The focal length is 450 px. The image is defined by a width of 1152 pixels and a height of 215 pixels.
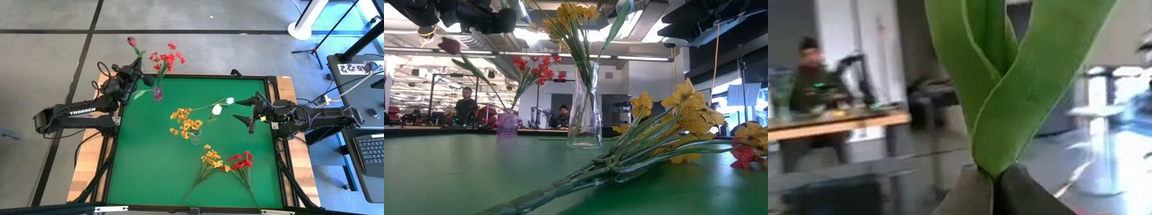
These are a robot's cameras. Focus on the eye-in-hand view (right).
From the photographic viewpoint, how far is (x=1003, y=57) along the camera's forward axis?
107mm

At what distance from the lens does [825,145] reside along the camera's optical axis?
9.952ft

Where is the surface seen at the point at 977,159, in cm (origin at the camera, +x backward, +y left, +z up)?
(-10.4, -0.4, -1.2)

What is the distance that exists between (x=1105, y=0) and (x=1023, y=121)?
0.104 ft

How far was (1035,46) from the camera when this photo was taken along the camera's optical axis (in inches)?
3.89

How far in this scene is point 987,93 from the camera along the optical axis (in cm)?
10.6

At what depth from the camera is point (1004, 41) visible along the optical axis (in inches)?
4.20

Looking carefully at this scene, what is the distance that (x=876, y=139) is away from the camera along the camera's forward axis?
312.3 cm

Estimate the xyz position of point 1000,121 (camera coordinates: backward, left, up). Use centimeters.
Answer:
(-10.2, -0.9, -0.3)

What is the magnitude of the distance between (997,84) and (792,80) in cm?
297.3

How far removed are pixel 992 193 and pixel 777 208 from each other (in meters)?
3.25

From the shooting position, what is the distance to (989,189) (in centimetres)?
8.7

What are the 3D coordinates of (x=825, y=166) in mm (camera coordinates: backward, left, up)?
(-2908, 887, -387)

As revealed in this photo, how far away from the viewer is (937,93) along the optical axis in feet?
10.21

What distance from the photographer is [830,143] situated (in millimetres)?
3029
